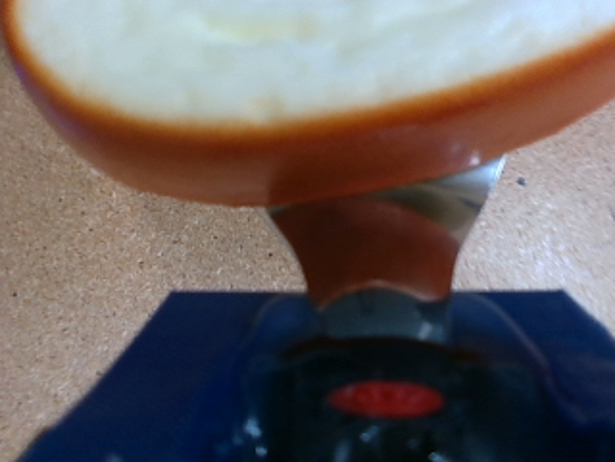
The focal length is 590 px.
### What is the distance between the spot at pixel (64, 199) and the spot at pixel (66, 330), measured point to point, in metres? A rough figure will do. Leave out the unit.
0.07

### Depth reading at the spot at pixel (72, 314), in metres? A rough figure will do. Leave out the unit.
0.30

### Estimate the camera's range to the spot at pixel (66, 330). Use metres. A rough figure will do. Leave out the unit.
0.30

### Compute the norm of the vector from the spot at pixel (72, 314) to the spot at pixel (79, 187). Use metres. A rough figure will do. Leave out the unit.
0.06

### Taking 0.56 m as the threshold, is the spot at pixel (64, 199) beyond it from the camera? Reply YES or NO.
NO

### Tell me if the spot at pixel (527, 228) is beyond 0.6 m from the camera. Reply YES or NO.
NO

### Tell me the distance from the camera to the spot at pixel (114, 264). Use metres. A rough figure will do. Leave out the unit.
0.30

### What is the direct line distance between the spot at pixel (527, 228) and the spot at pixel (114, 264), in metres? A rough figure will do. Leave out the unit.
0.20

